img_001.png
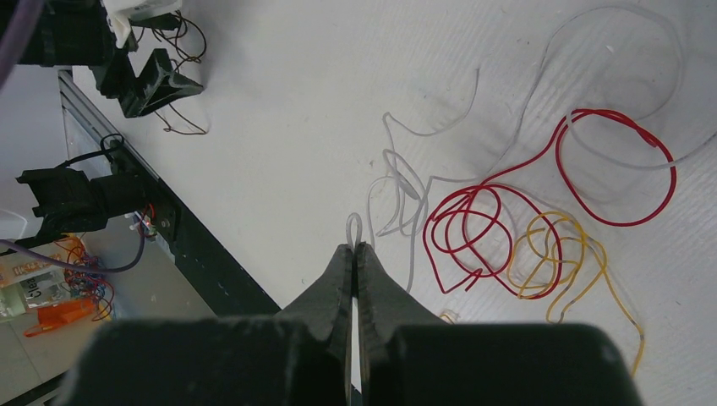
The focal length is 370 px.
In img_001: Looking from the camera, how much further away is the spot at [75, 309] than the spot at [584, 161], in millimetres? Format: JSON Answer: {"value_mm": 2265}
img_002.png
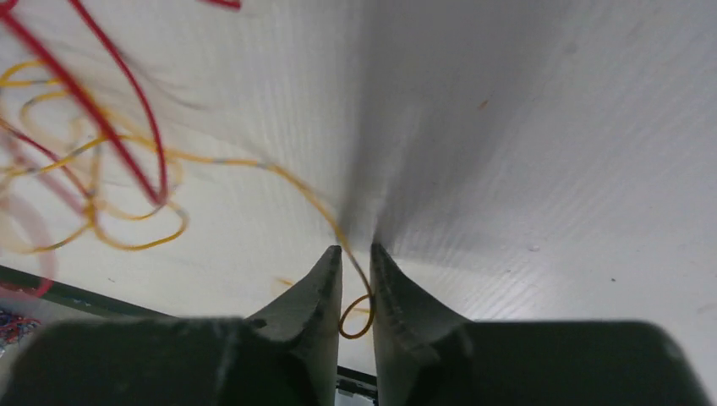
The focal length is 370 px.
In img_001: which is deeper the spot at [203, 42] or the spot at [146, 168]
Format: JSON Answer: {"value": "spot at [146, 168]"}
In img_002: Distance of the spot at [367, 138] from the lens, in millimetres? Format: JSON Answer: {"value_mm": 101}
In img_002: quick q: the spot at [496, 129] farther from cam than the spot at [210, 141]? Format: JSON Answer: {"value": false}
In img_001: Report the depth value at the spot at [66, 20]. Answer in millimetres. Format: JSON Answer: {"value_mm": 275}
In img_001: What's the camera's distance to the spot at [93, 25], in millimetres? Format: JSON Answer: {"value_mm": 285}
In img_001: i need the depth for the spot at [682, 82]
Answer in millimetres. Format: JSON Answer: {"value_mm": 175}
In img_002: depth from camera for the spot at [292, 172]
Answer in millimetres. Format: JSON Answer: {"value_mm": 122}
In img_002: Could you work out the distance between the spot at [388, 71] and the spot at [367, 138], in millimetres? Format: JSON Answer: {"value_mm": 22}
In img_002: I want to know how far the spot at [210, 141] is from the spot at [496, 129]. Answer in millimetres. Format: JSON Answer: {"value_mm": 88}
